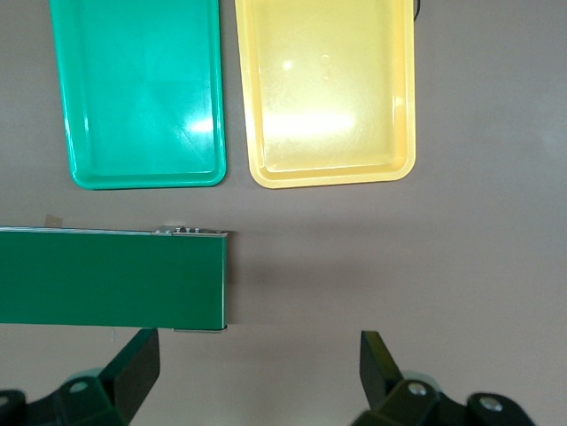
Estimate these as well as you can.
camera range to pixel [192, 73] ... 22 in
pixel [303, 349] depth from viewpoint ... 24 in
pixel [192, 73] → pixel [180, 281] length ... 13 in
